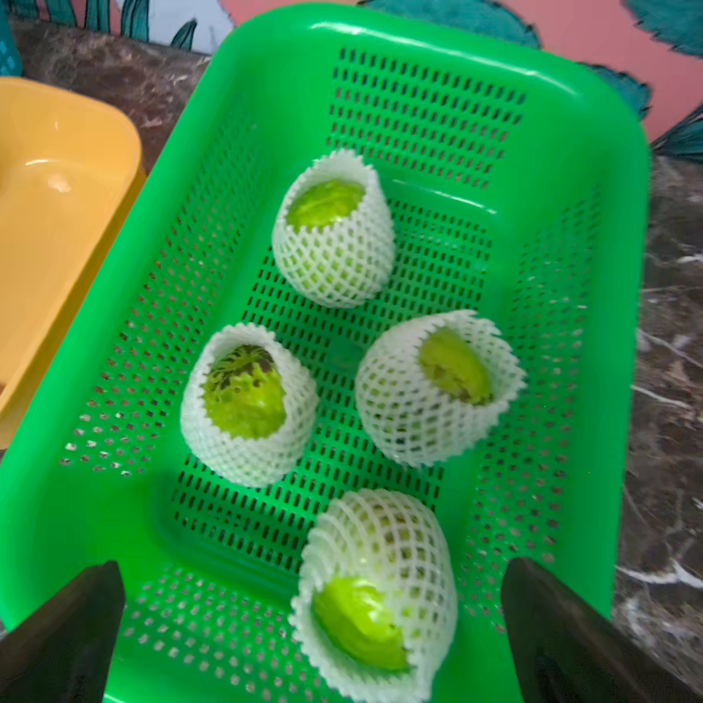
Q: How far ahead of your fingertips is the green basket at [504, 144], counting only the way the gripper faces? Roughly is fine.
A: 26 cm.
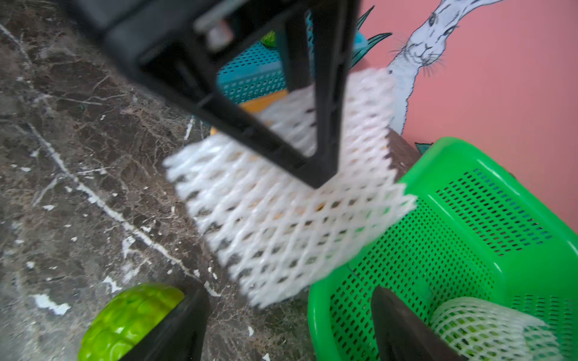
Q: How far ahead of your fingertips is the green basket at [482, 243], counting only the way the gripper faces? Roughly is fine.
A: 20 cm.
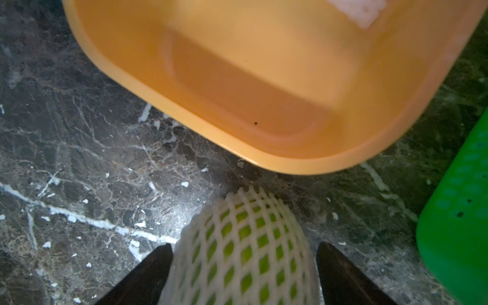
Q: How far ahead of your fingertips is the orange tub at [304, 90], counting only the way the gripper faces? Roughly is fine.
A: 7 cm.
